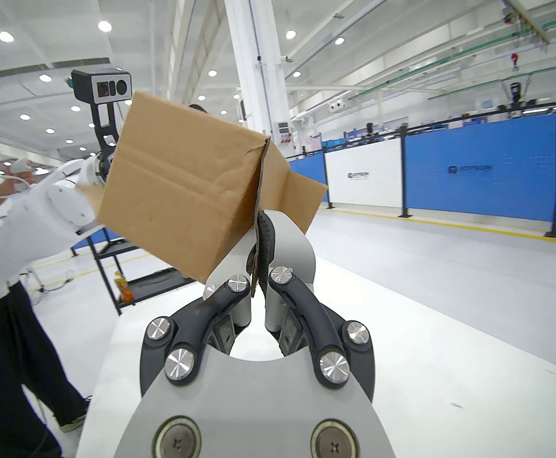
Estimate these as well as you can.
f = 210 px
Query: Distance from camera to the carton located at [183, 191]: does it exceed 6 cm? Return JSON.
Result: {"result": true}
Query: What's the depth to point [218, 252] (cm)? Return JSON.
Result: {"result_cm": 11.7}
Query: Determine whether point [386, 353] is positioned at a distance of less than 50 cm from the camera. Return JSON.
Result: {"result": true}
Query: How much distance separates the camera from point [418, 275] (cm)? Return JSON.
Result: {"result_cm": 153.7}
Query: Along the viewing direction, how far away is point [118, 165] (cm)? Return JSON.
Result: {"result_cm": 12.1}
